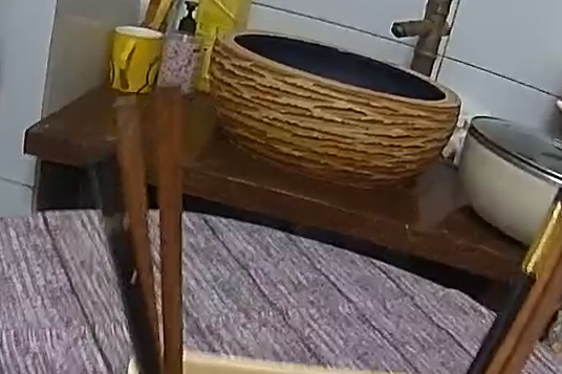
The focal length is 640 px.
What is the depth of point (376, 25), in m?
1.12
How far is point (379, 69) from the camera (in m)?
1.04
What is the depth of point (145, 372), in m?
0.20
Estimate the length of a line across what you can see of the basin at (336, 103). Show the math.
Real span ≈ 34.3 cm
Opposite edges: (209, 80), (443, 148)
Span in pixels = √((443 - 209)² + (148 - 80)²) = 244 px
